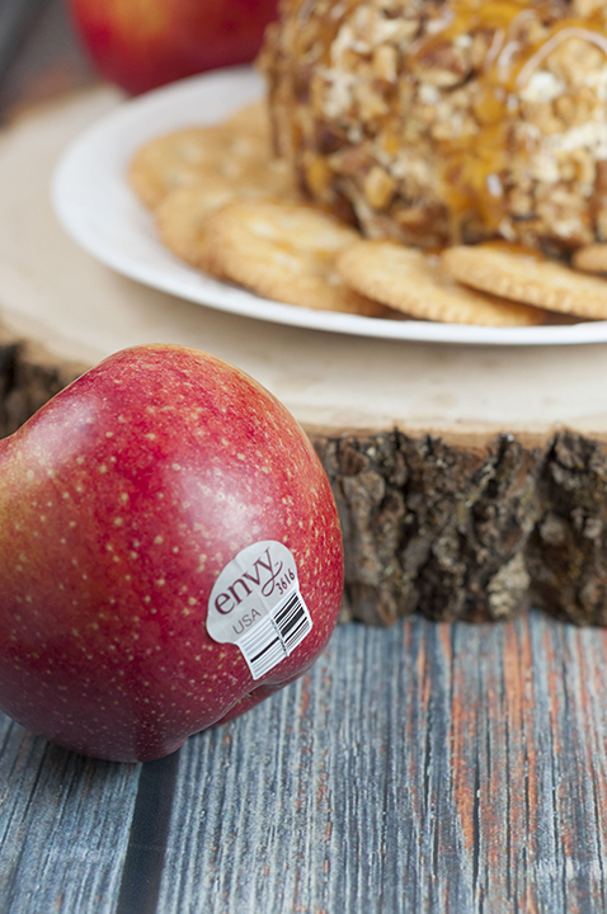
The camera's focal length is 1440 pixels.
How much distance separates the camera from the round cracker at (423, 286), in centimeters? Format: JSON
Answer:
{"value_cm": 31.9}
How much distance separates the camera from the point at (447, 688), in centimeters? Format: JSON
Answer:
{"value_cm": 31.2}
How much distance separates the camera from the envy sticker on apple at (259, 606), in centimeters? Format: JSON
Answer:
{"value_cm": 26.1}
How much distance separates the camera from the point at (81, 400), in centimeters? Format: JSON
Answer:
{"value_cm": 26.0}
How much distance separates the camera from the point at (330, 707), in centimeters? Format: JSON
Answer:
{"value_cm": 30.7}
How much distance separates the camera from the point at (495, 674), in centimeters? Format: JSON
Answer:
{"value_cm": 31.6}
